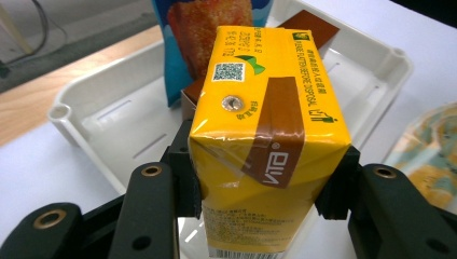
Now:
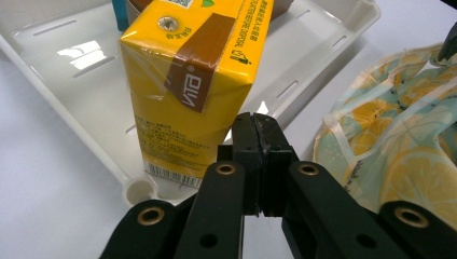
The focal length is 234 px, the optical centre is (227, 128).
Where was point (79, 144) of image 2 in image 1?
hidden
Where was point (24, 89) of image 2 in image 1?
[93, 173]
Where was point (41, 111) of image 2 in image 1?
[109, 195]
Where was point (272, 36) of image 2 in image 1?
hidden
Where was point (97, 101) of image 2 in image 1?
hidden
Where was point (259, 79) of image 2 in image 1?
hidden
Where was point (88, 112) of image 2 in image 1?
hidden
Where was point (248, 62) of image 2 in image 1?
moved
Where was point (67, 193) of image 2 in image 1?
out of view
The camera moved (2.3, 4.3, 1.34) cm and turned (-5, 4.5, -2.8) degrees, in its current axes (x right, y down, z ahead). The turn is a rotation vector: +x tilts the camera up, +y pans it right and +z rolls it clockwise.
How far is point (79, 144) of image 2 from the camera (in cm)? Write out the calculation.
In image 1: hidden, so can't triangulate
Depth by eye ≈ 15.8 cm
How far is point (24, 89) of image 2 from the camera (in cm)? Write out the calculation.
In image 1: (93, 173)
Lens distortion: small
With the camera's turn undone = (93, 173) rotated by (5, -4.5, 2.8) degrees = (68, 147)
Shift in y = 147 - 89 = 58 px
Pixels from centre = 147 - 128 = 19 px
Depth = (focal length · move down - pixels from centre · move ahead) / shift = (234 · 4.3 - 19 · 1.34) / 58 = (1006.2 - 25.46) / 58 = 980.74 / 58 = 16.9 cm
